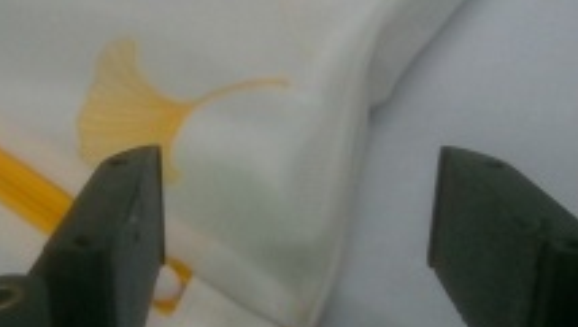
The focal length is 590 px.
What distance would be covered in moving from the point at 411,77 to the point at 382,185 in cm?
3.7

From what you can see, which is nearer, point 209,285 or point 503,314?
point 503,314

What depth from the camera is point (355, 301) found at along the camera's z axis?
0.14m

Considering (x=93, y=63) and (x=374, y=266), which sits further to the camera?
(x=93, y=63)

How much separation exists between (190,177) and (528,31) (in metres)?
0.12

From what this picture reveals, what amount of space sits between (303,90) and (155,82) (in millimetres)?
47

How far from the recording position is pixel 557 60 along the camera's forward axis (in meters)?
0.18

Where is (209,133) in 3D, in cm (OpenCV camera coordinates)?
(-2.2, -0.8, 16.3)

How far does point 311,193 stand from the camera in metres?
0.15

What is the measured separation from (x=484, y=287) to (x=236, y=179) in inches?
3.09

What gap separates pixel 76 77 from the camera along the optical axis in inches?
7.14

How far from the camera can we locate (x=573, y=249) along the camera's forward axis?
7.3 centimetres

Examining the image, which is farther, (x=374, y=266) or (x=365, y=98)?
(x=365, y=98)

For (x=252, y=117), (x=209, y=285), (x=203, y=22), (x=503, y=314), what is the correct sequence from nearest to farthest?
(x=503, y=314), (x=209, y=285), (x=252, y=117), (x=203, y=22)

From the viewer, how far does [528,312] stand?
0.252 ft

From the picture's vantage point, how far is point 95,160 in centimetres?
16.5

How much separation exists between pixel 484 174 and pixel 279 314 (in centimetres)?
5.9

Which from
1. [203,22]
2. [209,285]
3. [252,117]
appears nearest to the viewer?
[209,285]

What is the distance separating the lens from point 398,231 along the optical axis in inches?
5.96

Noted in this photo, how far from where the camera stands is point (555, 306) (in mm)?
74

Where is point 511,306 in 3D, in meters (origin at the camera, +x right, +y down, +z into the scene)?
(0.029, 0.019, 0.080)

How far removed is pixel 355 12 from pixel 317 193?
0.210 ft

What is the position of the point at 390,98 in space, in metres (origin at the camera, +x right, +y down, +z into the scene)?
(0.029, -0.019, 0.174)
